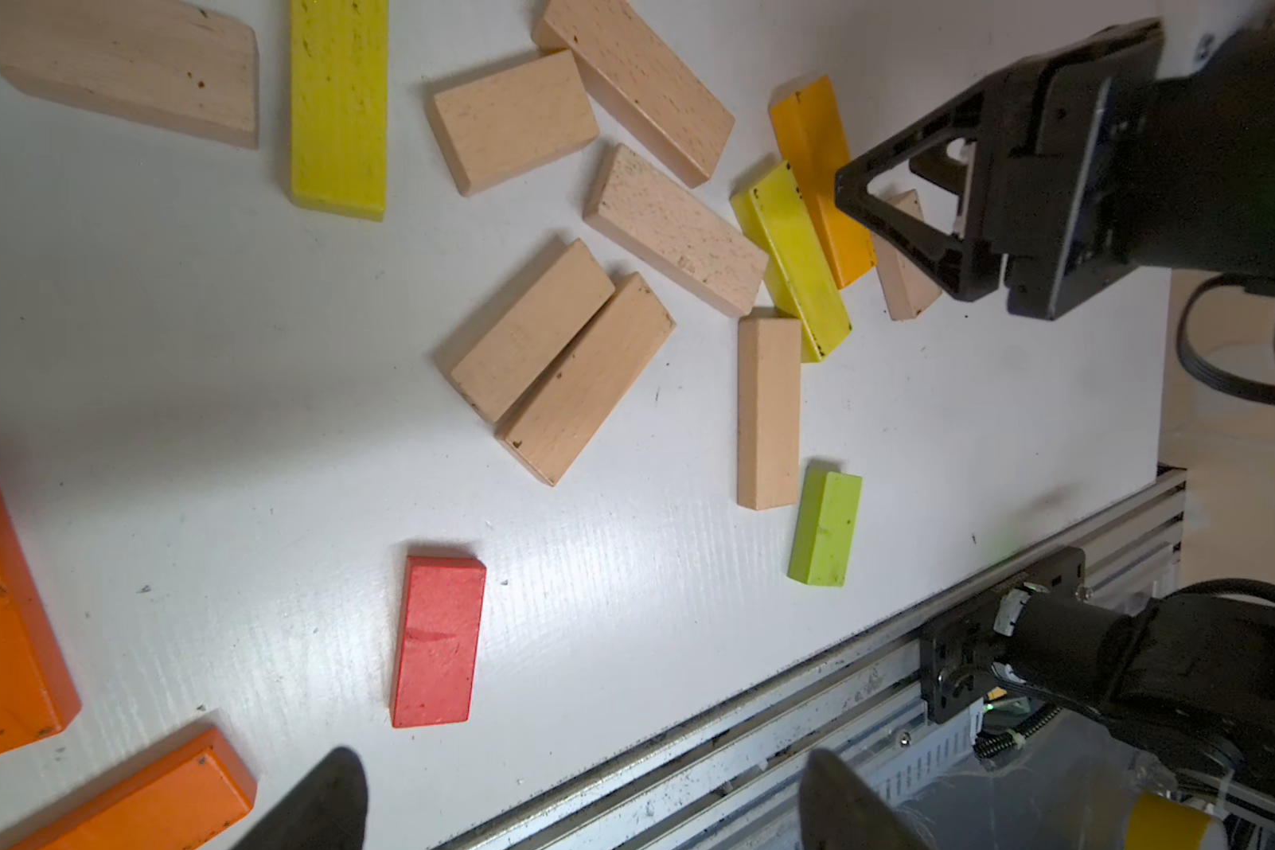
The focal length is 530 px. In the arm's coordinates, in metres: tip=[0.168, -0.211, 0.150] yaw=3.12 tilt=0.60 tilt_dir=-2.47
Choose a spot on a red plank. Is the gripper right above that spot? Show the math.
Red plank: pixel (446, 585)
Spot straight below the gripper: (433, 589)
Gap right in the image ≈ 0.005 m
Gap up in the image ≈ 0.001 m
Image right, in the arm's axes = (cos(yaw), sin(yaw)) = (cos(3.12), sin(3.12)) = (-1.000, 0.022)
Image up, in the arm's axes = (-sin(yaw), cos(yaw)) = (-0.022, -1.000)
Move = gap right × image right + gap up × image up = 0.005 × (-1.000, 0.022) + 0.001 × (-0.022, -1.000) = (-0.005, -0.001) m
Target = tip + move = (0.168, -0.211) + (-0.005, -0.001) = (0.163, -0.212) m
Distance to move = √((-0.005)² + (-0.001)²) = 0.005 m
Lined up (within 0.02 m)? 0.005 < 0.02, so yes
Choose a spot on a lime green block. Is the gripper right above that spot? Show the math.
Lime green block: pixel (833, 492)
Spot straight below the gripper: (433, 589)
Gap right in the image ≈ 0.212 m
Gap up in the image ≈ 0.023 m
Image right, in the arm's axes = (cos(yaw), sin(yaw)) = (cos(3.12), sin(3.12)) = (-1.000, 0.022)
Image up, in the arm's axes = (-sin(yaw), cos(yaw)) = (-0.022, -1.000)
Move = gap right × image right + gap up × image up = 0.212 × (-1.000, 0.022) + 0.023 × (-0.022, -1.000) = (-0.213, -0.018) m
Target = tip + move = (0.168, -0.211) + (-0.213, -0.018) = (-0.045, -0.229) m
Distance to move = √((-0.213)² + (-0.018)²) = 0.214 m
Lined up (within 0.02 m)? 0.214 ≥ 0.02, so no
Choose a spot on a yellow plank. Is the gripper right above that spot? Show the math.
Yellow plank: pixel (340, 31)
Spot straight below the gripper: (433, 589)
Gap right in the image ≈ -0.026 m
Gap up in the image ≈ 0.174 m
Image right, in the arm's axes = (cos(yaw), sin(yaw)) = (cos(3.12), sin(3.12)) = (-1.000, 0.022)
Image up, in the arm's axes = (-sin(yaw), cos(yaw)) = (-0.022, -1.000)
Move = gap right × image right + gap up × image up = -0.026 × (-1.000, 0.022) + 0.174 × (-0.022, -1.000) = (0.022, -0.175) m
Target = tip + move = (0.168, -0.211) + (0.022, -0.175) = (0.190, -0.386) m
Distance to move = √(0.022² + (-0.175)²) = 0.176 m
Lined up (within 0.02 m)? 0.176 ≥ 0.02, so no
